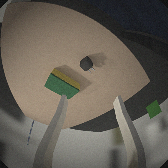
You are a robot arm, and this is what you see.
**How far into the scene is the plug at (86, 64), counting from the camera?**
6.4 inches

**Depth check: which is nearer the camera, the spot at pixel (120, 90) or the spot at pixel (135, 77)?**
the spot at pixel (135, 77)

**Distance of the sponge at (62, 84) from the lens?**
8.2 inches

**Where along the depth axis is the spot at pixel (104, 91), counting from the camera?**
10.9 inches

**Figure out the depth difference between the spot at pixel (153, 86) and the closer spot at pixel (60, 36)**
39.5 inches

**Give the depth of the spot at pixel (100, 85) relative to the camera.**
10.0 inches

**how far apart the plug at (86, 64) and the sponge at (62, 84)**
3.9 inches

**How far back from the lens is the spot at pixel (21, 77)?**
9.3 inches

